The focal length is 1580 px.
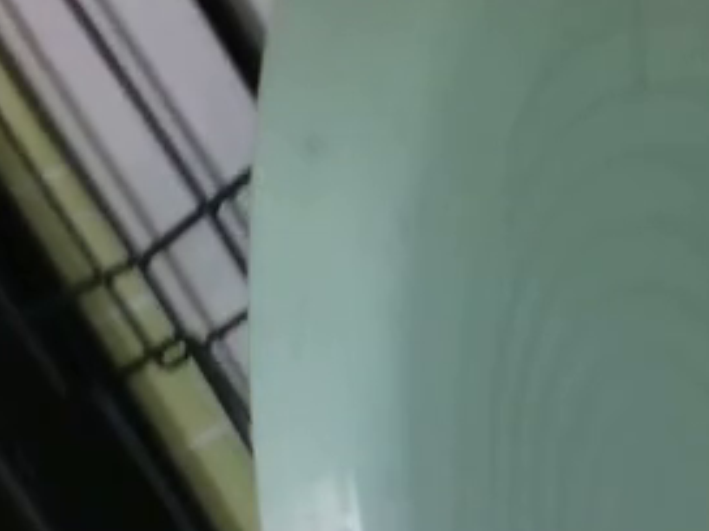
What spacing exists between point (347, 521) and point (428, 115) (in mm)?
59

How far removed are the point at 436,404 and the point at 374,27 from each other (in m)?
0.05

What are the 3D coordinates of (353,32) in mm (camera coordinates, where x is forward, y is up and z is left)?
(190, 28, 0)

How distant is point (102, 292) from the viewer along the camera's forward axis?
0.49 meters

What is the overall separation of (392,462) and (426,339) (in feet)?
0.06

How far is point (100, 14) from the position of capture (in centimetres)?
43.3

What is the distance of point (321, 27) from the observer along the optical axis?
0.19 metres

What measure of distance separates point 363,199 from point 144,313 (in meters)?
0.29

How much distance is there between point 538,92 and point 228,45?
23.4 centimetres

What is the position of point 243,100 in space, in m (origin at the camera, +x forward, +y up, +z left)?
(0.406, 0.041, 0.027)

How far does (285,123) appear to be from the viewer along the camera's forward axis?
20.1cm

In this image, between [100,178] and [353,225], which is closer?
[353,225]

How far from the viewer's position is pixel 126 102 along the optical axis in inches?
17.55

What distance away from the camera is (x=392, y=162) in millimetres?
197

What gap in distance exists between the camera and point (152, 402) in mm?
491

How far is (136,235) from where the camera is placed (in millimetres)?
472

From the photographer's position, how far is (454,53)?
18.5cm

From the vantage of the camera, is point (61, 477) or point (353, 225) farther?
point (61, 477)

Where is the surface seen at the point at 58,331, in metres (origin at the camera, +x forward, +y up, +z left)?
(0.485, -0.020, 0.087)

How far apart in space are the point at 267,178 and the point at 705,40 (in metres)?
0.07
